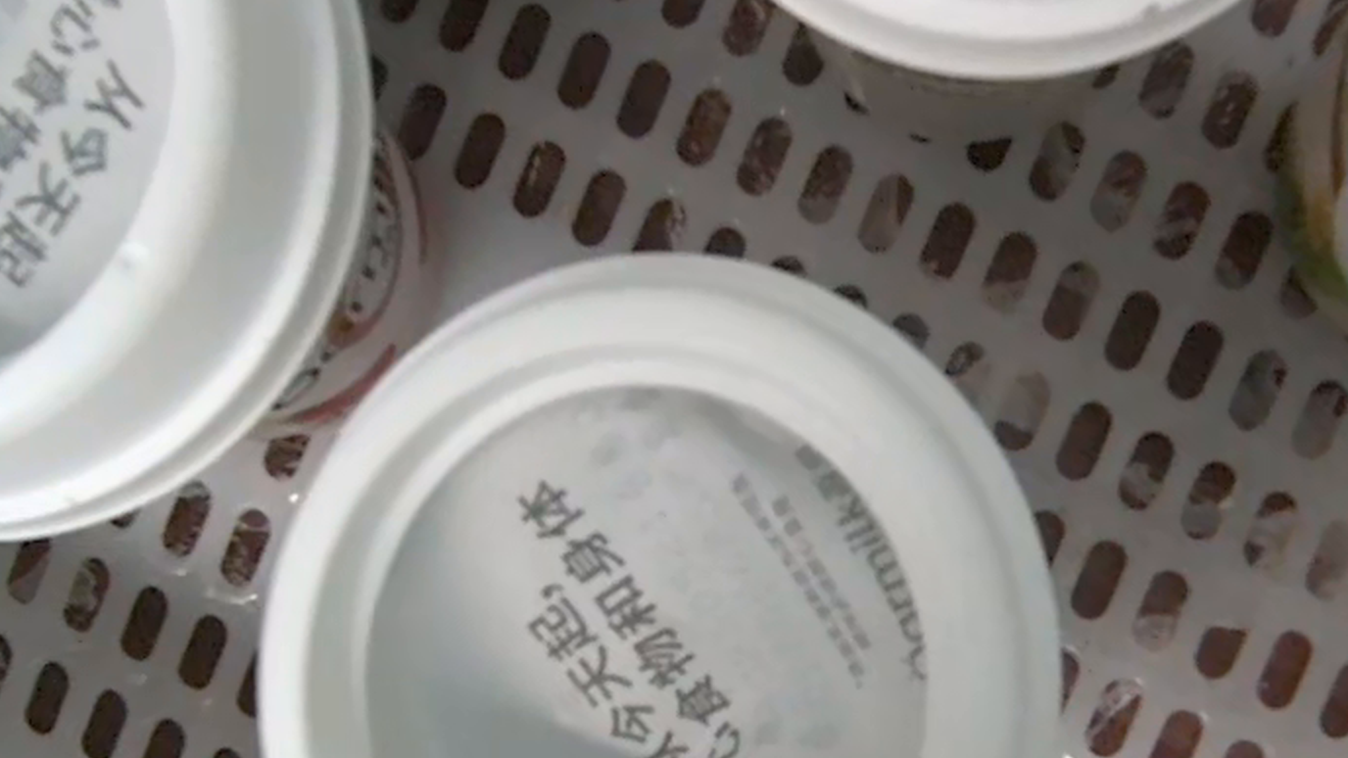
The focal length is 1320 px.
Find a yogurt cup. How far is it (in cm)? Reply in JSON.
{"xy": [663, 619], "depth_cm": 11.8}
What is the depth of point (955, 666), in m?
0.111
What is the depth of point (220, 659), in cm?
19.5
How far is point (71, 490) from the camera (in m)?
0.122
